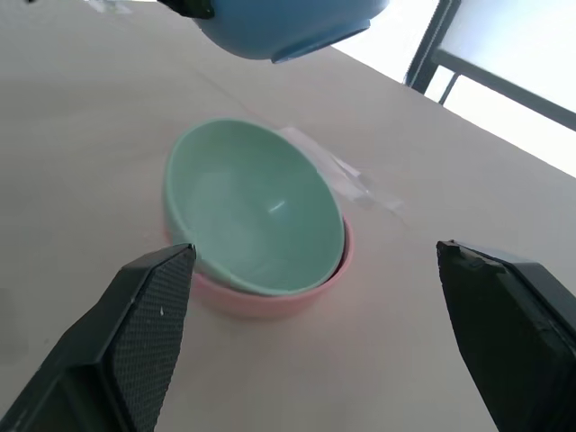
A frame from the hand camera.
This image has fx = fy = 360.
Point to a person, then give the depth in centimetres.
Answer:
I can't spot any person.
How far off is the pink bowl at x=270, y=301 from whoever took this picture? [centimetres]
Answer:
21.5 centimeters.
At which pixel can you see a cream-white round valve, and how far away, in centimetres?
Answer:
I don't see any cream-white round valve in this image.
